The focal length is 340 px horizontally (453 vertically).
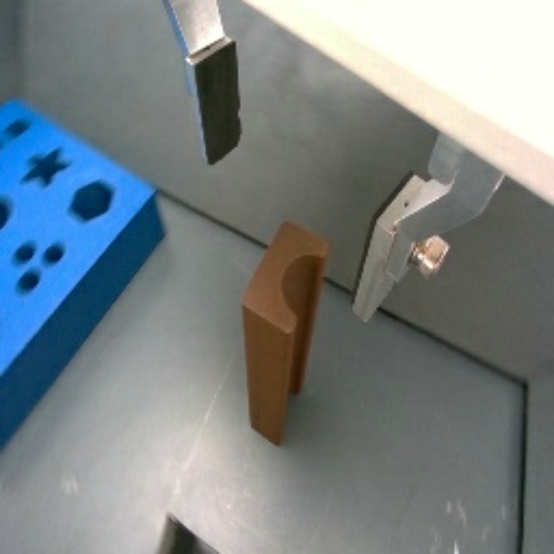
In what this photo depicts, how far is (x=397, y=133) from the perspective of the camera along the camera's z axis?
1.014ft

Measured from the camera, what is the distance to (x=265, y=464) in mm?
276

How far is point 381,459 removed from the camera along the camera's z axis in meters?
0.279

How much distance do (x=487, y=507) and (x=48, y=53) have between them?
59.7cm

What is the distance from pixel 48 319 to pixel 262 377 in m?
0.190

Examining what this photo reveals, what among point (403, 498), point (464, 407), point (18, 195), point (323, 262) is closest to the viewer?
point (323, 262)

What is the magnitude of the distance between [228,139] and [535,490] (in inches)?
11.71

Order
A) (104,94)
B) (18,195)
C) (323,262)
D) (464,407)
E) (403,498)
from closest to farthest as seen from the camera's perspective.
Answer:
1. (323,262)
2. (403,498)
3. (464,407)
4. (18,195)
5. (104,94)

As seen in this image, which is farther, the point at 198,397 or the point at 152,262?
the point at 152,262

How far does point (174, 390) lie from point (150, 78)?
0.266 m

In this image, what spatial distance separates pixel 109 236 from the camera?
0.312m

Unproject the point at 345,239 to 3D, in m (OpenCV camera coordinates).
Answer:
(0.074, -0.028, 0.337)

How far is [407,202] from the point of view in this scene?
0.116 metres

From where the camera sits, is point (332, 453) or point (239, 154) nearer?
point (332, 453)

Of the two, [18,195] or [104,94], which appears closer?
[18,195]

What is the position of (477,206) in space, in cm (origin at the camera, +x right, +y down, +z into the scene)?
(5.8, -1.5, 9.4)

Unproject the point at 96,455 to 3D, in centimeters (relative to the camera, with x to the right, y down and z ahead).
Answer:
(-14.4, 11.1, 27.6)

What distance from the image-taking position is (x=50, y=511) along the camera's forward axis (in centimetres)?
25.7

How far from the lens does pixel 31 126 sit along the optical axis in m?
0.382

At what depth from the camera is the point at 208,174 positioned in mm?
376

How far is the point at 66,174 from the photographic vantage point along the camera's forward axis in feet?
1.142

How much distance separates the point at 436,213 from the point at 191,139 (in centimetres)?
32.4

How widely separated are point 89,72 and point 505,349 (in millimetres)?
506
